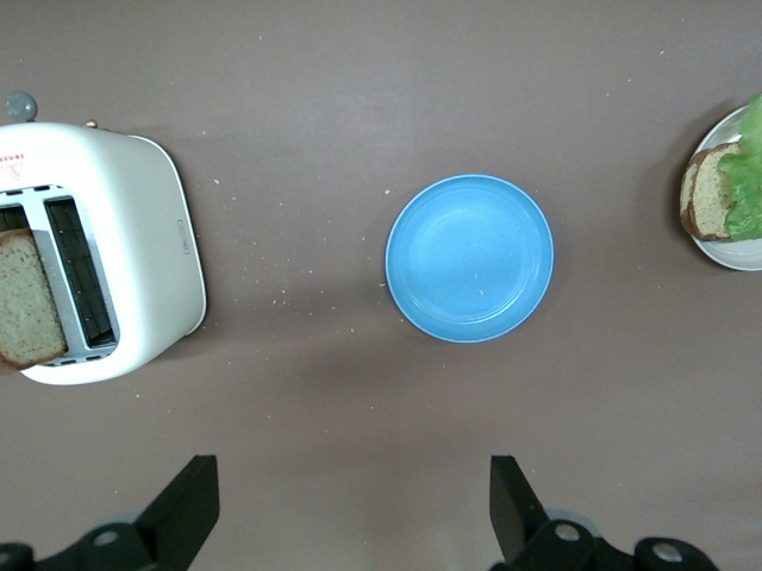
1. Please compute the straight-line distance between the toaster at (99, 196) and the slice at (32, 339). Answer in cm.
Around 12.5 cm.
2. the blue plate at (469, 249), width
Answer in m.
It measures about 0.198 m.
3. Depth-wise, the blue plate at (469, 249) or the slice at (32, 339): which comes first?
The slice is in front.
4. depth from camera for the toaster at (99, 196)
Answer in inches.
It's about 14.7 in away.
